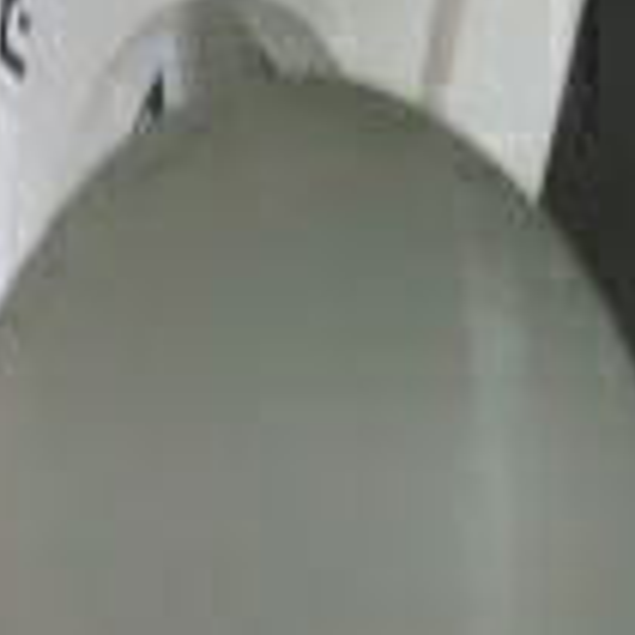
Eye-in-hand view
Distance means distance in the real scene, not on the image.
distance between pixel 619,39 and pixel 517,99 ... 4.5 centimeters
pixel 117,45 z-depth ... 13.2 centimeters
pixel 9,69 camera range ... 17.9 centimeters
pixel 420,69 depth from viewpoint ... 14.0 centimeters
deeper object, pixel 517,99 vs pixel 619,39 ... Pixel 619,39
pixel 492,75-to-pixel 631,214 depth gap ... 4.5 centimeters
